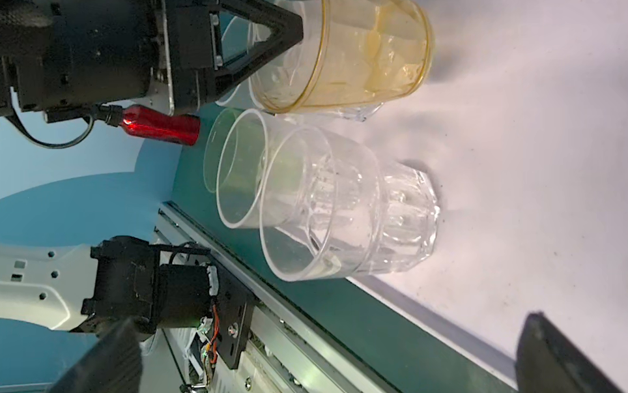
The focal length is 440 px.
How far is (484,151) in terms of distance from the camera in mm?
263

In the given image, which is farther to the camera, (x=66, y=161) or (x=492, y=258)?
(x=66, y=161)

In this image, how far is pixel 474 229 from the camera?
0.27m

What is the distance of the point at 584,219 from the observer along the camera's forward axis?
0.22 meters

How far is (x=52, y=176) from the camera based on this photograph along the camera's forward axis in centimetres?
73.1

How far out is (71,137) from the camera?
2.383 feet

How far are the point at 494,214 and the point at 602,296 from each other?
0.06m

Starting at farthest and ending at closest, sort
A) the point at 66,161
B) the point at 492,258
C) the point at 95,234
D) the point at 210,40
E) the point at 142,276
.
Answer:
the point at 95,234
the point at 66,161
the point at 142,276
the point at 492,258
the point at 210,40

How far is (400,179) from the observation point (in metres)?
0.29

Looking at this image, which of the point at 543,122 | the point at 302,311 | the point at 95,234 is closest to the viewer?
the point at 543,122

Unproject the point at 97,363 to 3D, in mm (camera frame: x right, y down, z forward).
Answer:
(-38, 26, 85)

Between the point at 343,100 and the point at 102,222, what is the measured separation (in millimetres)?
665

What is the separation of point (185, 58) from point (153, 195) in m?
0.67

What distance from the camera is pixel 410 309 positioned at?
0.29 m

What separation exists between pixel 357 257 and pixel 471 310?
0.233 ft

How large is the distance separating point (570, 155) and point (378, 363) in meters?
0.19

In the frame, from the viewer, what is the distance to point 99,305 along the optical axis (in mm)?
440

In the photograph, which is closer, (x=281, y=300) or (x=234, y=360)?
(x=281, y=300)

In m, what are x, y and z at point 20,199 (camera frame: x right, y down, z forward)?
(-0.465, -0.002, 0.719)

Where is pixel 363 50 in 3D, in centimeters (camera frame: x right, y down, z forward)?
(2.8, -7.8, 23.8)

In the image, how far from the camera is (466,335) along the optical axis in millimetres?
267

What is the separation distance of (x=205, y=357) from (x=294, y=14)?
1.382 ft

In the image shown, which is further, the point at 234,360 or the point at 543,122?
the point at 234,360
